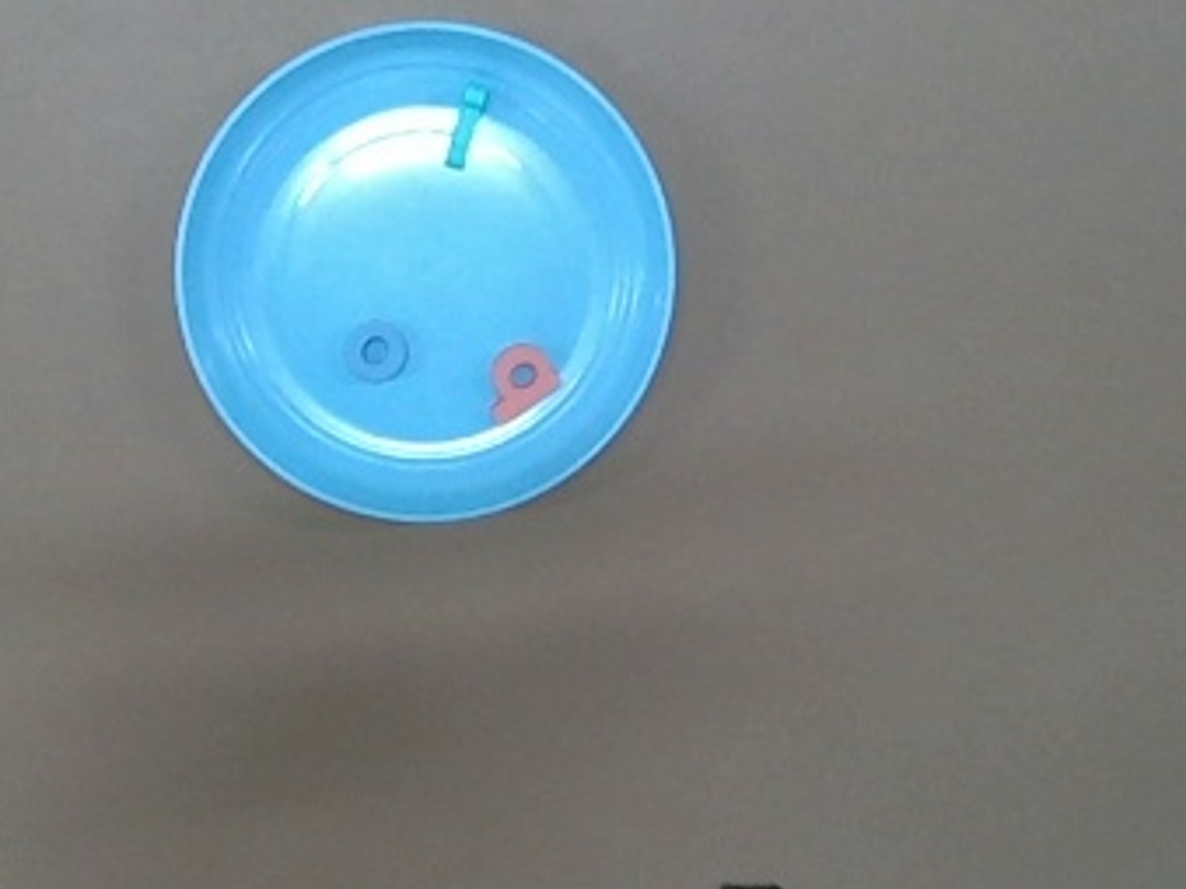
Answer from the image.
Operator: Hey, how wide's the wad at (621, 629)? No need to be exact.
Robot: No wad visible.
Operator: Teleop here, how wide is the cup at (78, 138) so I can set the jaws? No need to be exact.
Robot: No cup in view.
